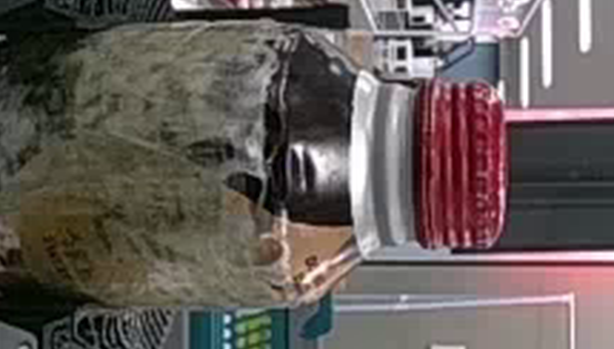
Let me know the depth of the surface at (475,293). [m]
The surface at (475,293) sits about 2.22 m away.
The surface at (378,313): more than 4.8 m from the lens or not? Write 1 for yes and 0 for no.
0
i need the depth for the surface at (412,264)
[m]
The surface at (412,264) sits about 2.27 m away.
What distance is the surface at (515,324) from the camera at? [m]
The surface at (515,324) sits about 2.18 m away.
